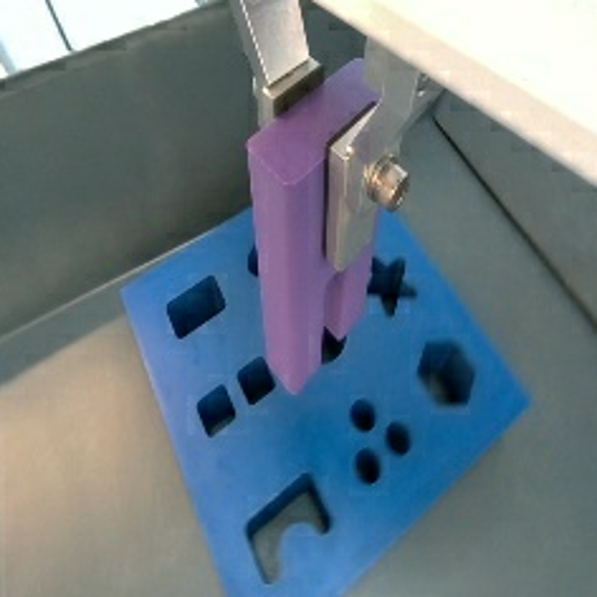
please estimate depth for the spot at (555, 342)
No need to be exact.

355 mm

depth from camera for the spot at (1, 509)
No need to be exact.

301 mm

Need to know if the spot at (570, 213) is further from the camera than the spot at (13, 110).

Yep

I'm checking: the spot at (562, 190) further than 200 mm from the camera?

Yep

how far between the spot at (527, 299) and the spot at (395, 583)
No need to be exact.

231 mm

